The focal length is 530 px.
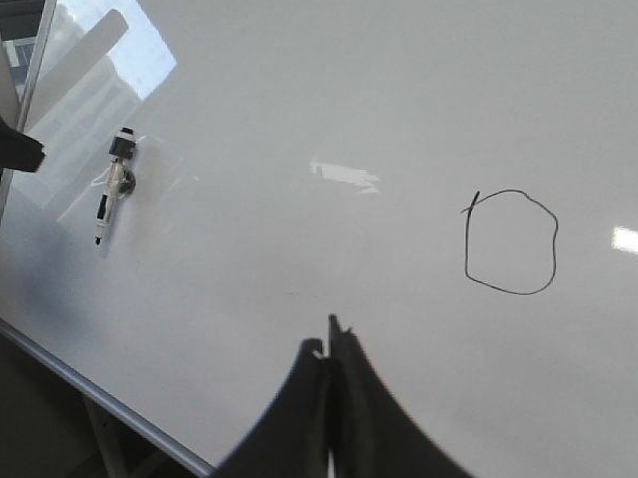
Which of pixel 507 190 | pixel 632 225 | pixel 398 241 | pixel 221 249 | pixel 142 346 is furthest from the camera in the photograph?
pixel 142 346

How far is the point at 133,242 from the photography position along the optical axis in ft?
2.062

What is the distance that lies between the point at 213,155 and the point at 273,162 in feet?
0.264

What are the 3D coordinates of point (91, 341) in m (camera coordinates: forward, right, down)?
(0.663, -0.281, 0.127)

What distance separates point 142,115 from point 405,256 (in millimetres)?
374

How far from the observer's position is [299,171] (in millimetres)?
507

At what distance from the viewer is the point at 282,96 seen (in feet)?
1.712

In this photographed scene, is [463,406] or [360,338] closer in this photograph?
[463,406]

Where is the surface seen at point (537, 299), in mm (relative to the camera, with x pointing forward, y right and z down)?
(388, 159, 44)

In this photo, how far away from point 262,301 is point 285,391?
0.438 meters

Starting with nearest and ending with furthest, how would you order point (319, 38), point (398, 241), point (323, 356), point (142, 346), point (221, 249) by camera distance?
point (323, 356) < point (398, 241) < point (319, 38) < point (221, 249) < point (142, 346)

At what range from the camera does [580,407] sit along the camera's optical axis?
1.213 ft

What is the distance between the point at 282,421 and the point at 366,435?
1.3 cm

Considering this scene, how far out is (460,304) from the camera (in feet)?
1.371

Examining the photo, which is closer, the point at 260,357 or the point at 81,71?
the point at 260,357

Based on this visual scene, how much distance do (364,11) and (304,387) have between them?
17.79 inches

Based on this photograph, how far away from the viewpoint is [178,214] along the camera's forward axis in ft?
1.940

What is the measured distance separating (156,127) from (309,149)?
8.56 inches

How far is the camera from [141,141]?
2.064 ft

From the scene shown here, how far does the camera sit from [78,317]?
67.8 cm

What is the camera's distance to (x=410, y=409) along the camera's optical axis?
17.13 inches

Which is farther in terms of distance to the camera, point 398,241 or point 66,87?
point 66,87

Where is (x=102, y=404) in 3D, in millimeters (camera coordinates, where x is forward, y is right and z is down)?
(636, -255, 195)
